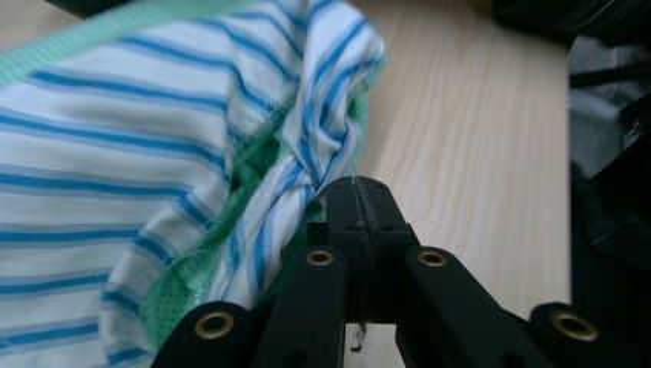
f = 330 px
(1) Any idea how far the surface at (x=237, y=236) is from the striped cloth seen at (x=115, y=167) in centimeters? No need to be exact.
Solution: 4
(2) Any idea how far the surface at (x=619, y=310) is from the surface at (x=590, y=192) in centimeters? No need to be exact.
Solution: 9
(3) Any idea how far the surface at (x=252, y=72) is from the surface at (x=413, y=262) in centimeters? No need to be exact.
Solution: 9
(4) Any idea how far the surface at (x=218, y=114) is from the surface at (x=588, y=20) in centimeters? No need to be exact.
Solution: 22
